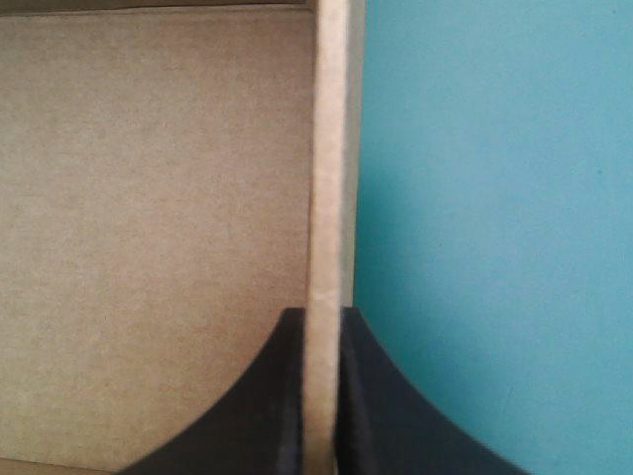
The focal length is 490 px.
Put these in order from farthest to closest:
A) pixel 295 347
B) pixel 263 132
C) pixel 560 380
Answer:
1. pixel 560 380
2. pixel 263 132
3. pixel 295 347

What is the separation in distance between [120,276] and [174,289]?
0.020 metres

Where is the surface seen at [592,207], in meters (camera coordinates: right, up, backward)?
(0.147, 0.016, -0.263)

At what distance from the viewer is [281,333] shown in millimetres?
104

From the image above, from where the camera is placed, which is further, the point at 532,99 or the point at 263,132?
the point at 532,99

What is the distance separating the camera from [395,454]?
2.57 inches

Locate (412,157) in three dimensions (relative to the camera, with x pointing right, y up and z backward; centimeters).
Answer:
(5.7, 4.8, -29.1)

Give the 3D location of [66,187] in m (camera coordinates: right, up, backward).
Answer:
(-0.087, 0.018, -0.172)

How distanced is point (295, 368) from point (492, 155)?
227 mm

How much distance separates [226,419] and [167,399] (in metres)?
0.112

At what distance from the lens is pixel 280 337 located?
4.02 inches

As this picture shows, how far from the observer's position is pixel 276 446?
0.067m

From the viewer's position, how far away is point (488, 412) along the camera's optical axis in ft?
0.843

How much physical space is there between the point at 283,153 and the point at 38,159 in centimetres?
8.8

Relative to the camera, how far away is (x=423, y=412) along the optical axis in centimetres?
7.8

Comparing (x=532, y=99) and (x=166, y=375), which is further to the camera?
(x=532, y=99)

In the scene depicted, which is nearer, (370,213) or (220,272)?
(220,272)

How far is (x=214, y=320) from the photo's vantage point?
169 millimetres

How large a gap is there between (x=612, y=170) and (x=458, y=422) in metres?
0.156

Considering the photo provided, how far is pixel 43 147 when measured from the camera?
0.174m

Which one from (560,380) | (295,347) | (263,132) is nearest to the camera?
(295,347)

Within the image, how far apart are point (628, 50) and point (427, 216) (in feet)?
0.476

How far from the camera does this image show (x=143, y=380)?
173 millimetres
